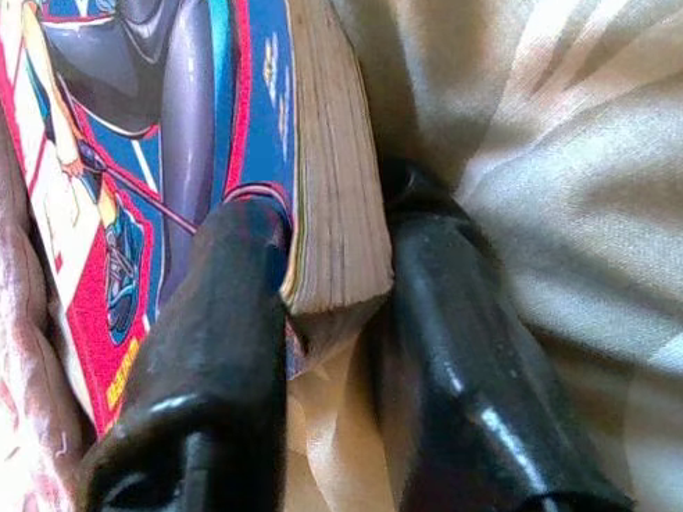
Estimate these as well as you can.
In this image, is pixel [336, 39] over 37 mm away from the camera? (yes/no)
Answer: Yes.
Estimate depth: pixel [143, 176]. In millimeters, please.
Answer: 129 mm.
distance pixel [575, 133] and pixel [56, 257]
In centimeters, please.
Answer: 17.1 cm.
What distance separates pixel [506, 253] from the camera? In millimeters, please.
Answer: 82 mm.
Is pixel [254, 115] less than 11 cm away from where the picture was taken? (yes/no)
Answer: Yes.
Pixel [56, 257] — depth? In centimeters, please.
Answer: 18.4 cm.
